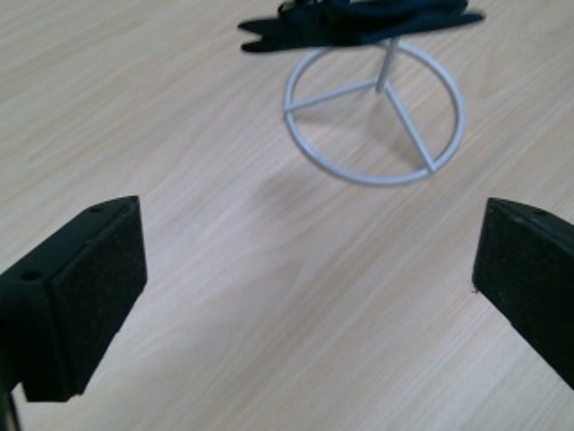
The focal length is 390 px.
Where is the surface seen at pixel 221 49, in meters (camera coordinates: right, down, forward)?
(-0.055, -0.139, 0.324)

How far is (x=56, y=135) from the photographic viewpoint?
0.288 m

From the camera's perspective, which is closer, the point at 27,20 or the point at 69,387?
the point at 69,387

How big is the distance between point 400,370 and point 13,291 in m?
0.218

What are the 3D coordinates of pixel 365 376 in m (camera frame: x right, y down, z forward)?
(0.046, 0.095, 0.230)

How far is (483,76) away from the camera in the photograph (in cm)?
31.8

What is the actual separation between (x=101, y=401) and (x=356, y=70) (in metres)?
0.294

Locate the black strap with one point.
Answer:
[356, 22]

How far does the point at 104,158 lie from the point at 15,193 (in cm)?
6.4

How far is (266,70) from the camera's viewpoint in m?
0.316

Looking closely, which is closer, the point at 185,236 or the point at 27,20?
the point at 185,236

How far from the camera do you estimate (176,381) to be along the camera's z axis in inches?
8.89

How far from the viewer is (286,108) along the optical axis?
0.296 metres

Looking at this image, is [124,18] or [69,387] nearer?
[69,387]

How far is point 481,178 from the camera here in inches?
11.10

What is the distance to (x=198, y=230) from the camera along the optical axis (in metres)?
0.262

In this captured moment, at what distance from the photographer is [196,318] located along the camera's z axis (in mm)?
240

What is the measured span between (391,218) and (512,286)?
17.9 centimetres
